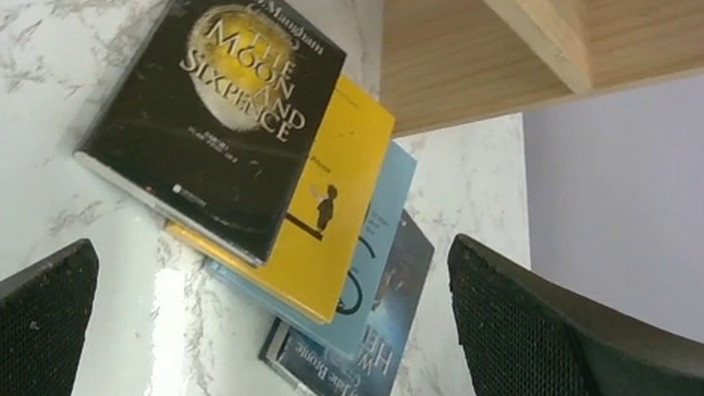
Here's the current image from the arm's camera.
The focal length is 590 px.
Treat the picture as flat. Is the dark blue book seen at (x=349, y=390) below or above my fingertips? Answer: below
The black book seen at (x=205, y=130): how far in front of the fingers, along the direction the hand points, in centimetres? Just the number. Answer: 21.1
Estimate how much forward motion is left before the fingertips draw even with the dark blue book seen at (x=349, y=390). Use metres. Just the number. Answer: 0.099
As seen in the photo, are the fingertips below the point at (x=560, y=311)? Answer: no
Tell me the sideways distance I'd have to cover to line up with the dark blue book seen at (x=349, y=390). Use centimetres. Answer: right by 6.5
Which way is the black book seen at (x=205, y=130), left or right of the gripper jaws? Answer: left
